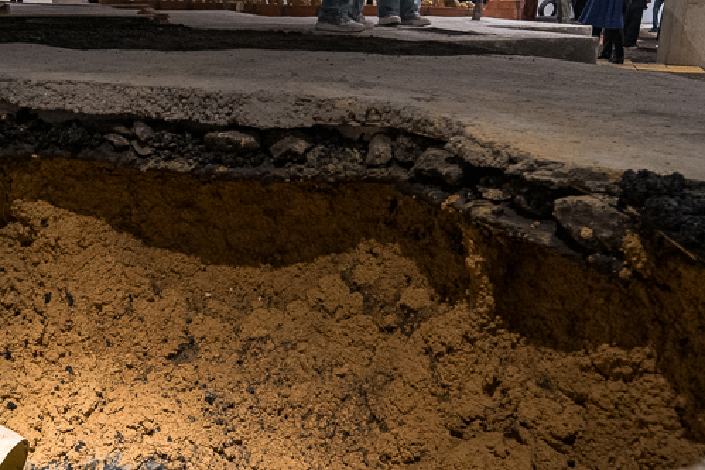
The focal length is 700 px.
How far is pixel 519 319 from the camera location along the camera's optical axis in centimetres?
234

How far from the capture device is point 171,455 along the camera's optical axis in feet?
8.97

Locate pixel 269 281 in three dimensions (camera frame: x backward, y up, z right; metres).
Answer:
(-2.79, -0.17, -0.35)

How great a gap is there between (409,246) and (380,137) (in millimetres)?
394

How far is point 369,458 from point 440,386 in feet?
1.16

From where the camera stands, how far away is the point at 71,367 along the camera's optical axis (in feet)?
8.86

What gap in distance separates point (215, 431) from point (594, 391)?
1.32 metres

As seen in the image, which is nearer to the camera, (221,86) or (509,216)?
(509,216)

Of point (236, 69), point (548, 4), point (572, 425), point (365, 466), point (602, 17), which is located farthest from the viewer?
point (548, 4)

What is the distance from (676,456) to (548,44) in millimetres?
4550

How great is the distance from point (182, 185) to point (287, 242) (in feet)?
1.49

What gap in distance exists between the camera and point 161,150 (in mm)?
2601

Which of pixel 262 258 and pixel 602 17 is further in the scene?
pixel 602 17

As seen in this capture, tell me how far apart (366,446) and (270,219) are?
0.84 meters

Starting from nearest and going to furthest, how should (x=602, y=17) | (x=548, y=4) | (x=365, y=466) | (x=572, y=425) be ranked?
(x=572, y=425) → (x=365, y=466) → (x=602, y=17) → (x=548, y=4)

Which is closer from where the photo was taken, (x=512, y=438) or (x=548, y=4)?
(x=512, y=438)

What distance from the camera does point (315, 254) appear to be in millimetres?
2756

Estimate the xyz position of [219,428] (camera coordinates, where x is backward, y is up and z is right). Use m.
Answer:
(-2.75, -0.72, -0.53)

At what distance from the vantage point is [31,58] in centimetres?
312

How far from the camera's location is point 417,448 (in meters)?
2.48

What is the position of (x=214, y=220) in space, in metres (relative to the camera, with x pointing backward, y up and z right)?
(-2.71, 0.06, -0.55)

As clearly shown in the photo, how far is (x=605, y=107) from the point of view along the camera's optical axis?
2935mm

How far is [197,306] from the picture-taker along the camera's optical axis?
2.81 metres
